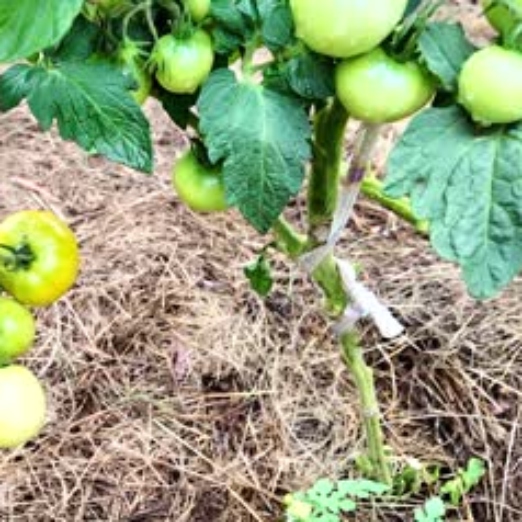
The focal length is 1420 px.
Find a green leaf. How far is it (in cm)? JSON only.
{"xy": [255, 143], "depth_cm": 86.2}
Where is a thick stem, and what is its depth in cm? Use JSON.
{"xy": [367, 406], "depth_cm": 115.7}
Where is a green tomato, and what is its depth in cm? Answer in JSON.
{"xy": [382, 86], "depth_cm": 81.2}
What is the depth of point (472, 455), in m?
1.241
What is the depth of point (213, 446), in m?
1.271
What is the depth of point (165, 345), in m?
1.359
